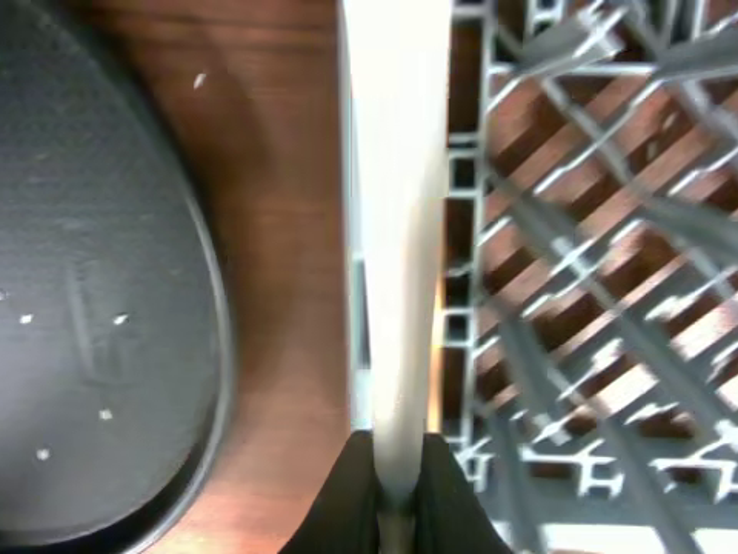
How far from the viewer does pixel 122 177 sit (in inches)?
9.09

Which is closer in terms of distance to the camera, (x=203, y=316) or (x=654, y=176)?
(x=654, y=176)

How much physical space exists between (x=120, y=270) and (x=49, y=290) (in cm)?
4.0

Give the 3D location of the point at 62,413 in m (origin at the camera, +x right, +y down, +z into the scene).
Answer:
(-0.165, 0.074, 0.277)

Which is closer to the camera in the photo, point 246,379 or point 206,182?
point 206,182

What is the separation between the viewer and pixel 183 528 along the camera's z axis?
0.979ft

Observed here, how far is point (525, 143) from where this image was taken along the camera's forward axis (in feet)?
0.661

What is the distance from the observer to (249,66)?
212 millimetres

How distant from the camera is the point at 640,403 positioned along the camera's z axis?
9.16 inches

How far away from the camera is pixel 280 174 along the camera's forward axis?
0.740 ft

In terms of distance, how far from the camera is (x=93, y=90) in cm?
22.0

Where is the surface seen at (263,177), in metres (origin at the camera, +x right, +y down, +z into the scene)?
(-0.047, -0.045, 0.227)

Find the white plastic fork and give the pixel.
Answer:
(397, 231)

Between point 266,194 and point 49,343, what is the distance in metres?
0.142

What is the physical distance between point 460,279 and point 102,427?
0.690ft

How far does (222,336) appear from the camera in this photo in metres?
0.250

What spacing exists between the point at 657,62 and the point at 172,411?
0.893 feet

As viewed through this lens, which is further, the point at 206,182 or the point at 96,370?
the point at 96,370
